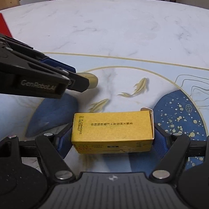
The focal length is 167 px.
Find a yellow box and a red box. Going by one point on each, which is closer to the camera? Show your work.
Yellow box: pixel (112, 131), depth ≈ 12.3 cm
Red box: pixel (1, 27), depth ≈ 26.2 cm
Compare the depths: 12.3 < 26.2
Closer: yellow box
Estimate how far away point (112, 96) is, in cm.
23.6
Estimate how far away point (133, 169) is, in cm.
16.7
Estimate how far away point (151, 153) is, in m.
0.18
